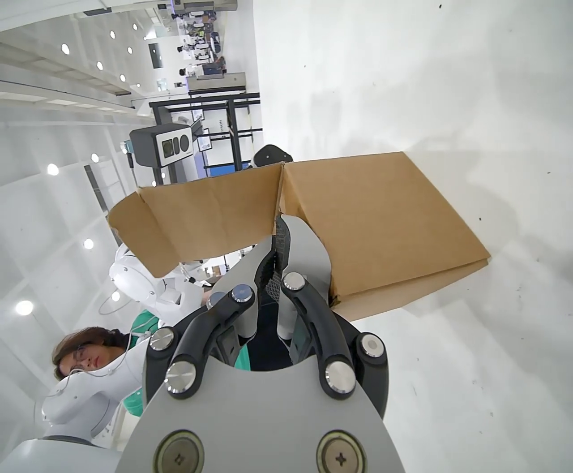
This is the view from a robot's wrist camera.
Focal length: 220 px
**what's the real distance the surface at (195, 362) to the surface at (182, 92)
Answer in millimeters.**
It's about 5865mm.

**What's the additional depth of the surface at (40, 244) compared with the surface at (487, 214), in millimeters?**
It's 2968mm deeper.

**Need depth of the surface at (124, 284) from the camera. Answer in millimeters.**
Around 281mm.

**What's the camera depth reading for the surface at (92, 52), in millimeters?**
3661mm, roughly.

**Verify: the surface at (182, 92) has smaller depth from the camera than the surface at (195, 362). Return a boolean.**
False

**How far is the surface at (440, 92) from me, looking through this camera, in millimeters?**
Its depth is about 99mm.

